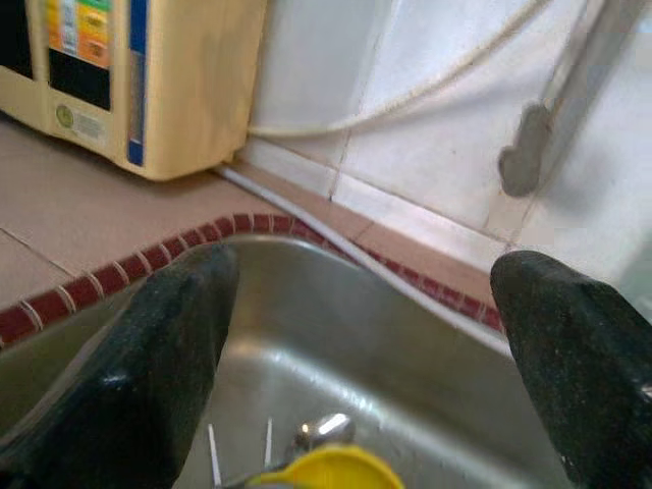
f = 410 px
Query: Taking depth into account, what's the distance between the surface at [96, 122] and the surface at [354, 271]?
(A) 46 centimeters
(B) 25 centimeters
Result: (B)
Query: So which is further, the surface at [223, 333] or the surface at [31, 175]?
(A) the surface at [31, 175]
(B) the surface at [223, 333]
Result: (A)
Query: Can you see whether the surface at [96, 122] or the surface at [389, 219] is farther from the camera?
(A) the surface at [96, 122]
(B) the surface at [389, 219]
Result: (B)
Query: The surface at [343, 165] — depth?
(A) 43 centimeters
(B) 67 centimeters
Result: (A)
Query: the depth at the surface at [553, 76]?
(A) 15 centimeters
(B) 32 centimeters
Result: (B)
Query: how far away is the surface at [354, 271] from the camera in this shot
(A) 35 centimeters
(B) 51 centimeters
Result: (A)
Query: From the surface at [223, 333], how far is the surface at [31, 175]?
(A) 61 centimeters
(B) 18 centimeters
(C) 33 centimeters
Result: (C)
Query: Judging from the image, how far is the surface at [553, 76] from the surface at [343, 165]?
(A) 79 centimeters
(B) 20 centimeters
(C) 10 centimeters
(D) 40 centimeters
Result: (B)
